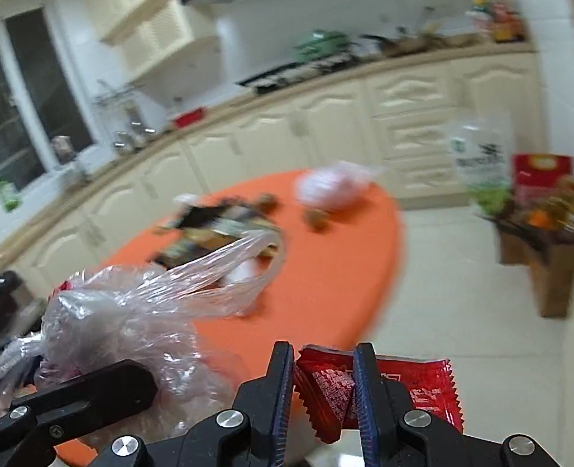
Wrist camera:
Find the distance between point 532,411 and point 468,121. Report lengths in centimetres. Spell it out. Answer: One hundred thirteen centimetres.
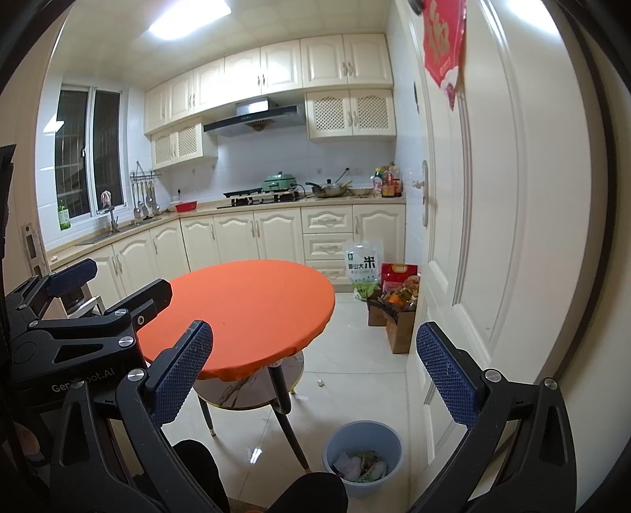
Find the distance between point 426,407 and point 445,240. Report lengths in centimetres. Spell it out. Answer: Fifty-two centimetres.
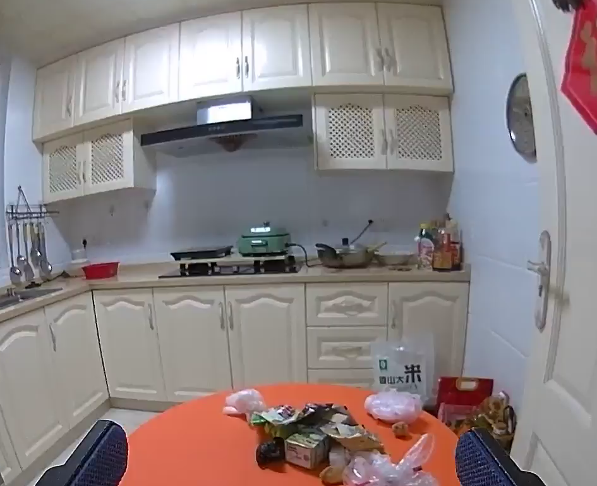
Find the distance between point 68,185 and point 482,74. Report lengths in centimetres. Spell it out. Answer: Two hundred thirty-four centimetres.
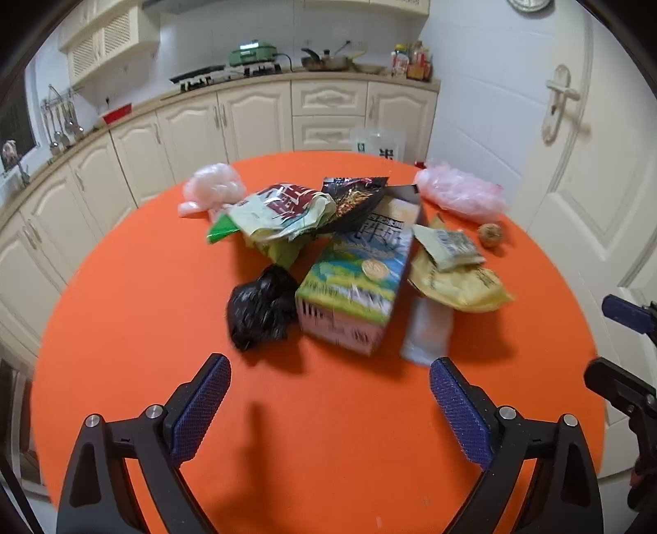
Find the distance between point 265,88 and point 155,169. Report lengths in centimetres. Spell it out. Answer: Eighty-three centimetres.
